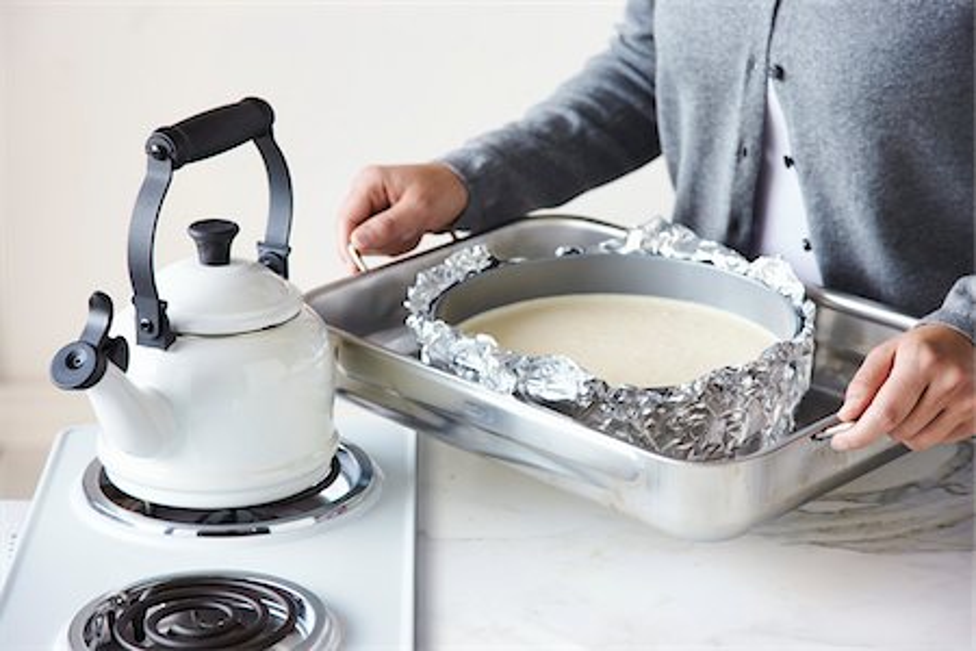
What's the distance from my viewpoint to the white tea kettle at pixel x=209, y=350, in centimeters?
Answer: That's 153.3 centimeters.
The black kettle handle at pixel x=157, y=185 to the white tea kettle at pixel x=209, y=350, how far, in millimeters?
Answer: Roughly 107 millimeters.
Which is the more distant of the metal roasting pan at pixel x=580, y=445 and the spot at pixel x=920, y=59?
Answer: It would be the spot at pixel x=920, y=59.
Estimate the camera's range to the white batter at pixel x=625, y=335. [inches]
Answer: It's 67.5 inches away.
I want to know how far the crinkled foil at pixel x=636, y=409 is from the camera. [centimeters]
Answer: It's roughly 152.9 centimeters from the lens.
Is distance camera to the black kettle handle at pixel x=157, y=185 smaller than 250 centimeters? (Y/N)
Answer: Y
